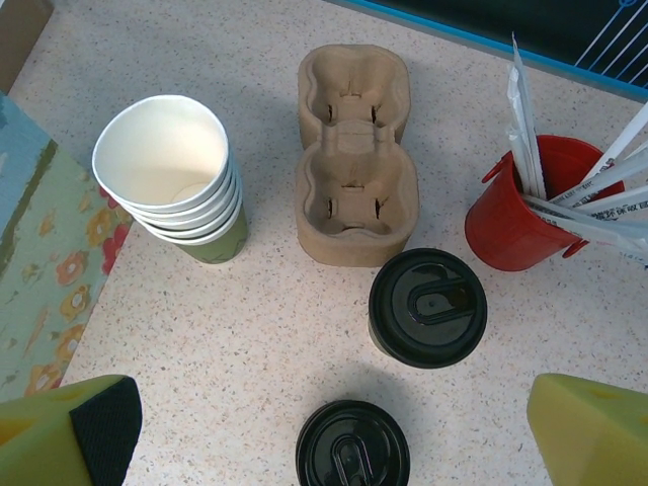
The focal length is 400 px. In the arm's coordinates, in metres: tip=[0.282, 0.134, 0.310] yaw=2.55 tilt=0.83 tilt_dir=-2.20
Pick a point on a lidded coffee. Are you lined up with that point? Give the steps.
Lidded coffee: pixel (427, 307)
Going straight down, the gripper lands at: (318, 398)
Offset right in the picture ≈ 0.077 m
Offset up in the picture ≈ 0.060 m
Picture right, in the arm's axes = (cos(yaw), sin(yaw)) = (cos(2.55), sin(2.55)) = (-0.830, 0.558)
Picture up, in the arm's axes = (-sin(yaw), cos(yaw)) = (-0.558, -0.830)
Move = offset right × picture right + offset up × picture up = 0.077 × (-0.830, 0.558) + 0.060 × (-0.558, -0.830) = (-0.097, -0.007) m
Target = tip + move = (0.282, 0.134) + (-0.097, -0.007) = (0.185, 0.127) m
Distance to move = √((-0.097)² + (-0.007)²) = 0.097 m
Lined up (within 0.02 m)? 0.097 ≥ 0.02, so no
